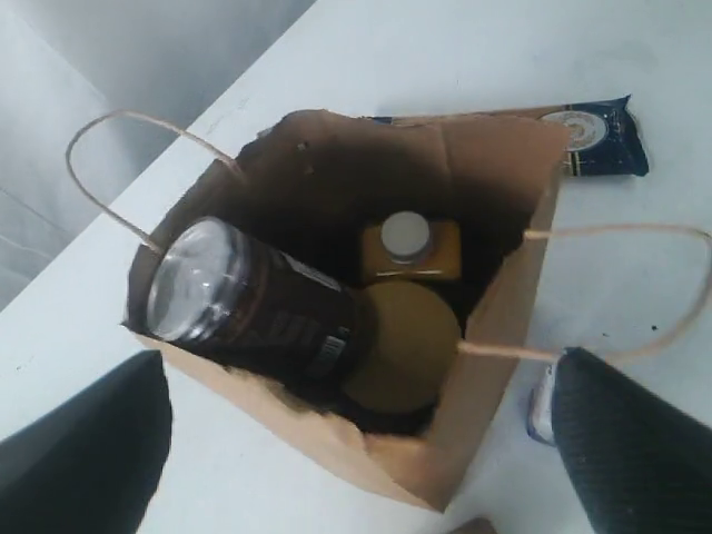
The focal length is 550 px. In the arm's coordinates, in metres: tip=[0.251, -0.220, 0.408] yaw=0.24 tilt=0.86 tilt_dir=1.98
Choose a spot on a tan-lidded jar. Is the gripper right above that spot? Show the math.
Tan-lidded jar: at (401, 361)
Where the gripper would land: (443, 492)
Gap right in the picture ~ -0.016 m
Gap up in the picture ~ 0.070 m
Picture right, in the arm's axes = (cos(yaw), sin(yaw)) = (cos(0.24), sin(0.24)) = (0.971, 0.238)
Picture up, in the arm's axes = (-sin(yaw), cos(yaw)) = (-0.238, 0.971)
Move = gap right * picture right + gap up * picture up = -0.016 * (0.971, 0.238) + 0.070 * (-0.238, 0.971) = (-0.032, 0.064) m
Target = tip + move = (0.251, -0.220) + (-0.032, 0.064) = (0.219, -0.156) m
Distance to move = sqrt((-0.032)**2 + 0.064**2) = 0.072 m
Lined up (within 0.02 m)? 0.072 >= 0.02, so no
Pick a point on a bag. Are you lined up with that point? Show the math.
Bag: at (501, 302)
Where the gripper would land: (443, 492)
Gap right in the picture ~ 0.044 m
Gap up in the picture ~ 0.077 m
Picture right, in the arm's axes = (cos(yaw), sin(yaw)) = (cos(0.24), sin(0.24)) = (0.971, 0.238)
Picture up, in the arm's axes = (-sin(yaw), cos(yaw)) = (-0.238, 0.971)
Move = gap right * picture right + gap up * picture up = 0.044 * (0.971, 0.238) + 0.077 * (-0.238, 0.971) = (0.024, 0.085) m
Target = tip + move = (0.251, -0.220) + (0.024, 0.085) = (0.275, -0.135) m
Distance to move = sqrt(0.024**2 + 0.085**2) = 0.088 m
Lined up (within 0.02 m)? 0.088 >= 0.02, so no
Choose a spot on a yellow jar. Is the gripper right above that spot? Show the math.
Yellow jar: at (408, 246)
Where the gripper would land: (443, 492)
Gap right in the picture ~ -0.008 m
Gap up in the picture ~ 0.157 m
Picture right, in the arm's axes = (cos(yaw), sin(yaw)) = (cos(0.24), sin(0.24)) = (0.971, 0.238)
Picture up, in the arm's axes = (-sin(yaw), cos(yaw)) = (-0.238, 0.971)
Move = gap right * picture right + gap up * picture up = -0.008 * (0.971, 0.238) + 0.157 * (-0.238, 0.971) = (-0.045, 0.151) m
Target = tip + move = (0.251, -0.220) + (-0.045, 0.151) = (0.206, -0.069) m
Distance to move = sqrt((-0.045)**2 + 0.151**2) = 0.158 m
Lined up (within 0.02 m)? 0.158 >= 0.02, so no
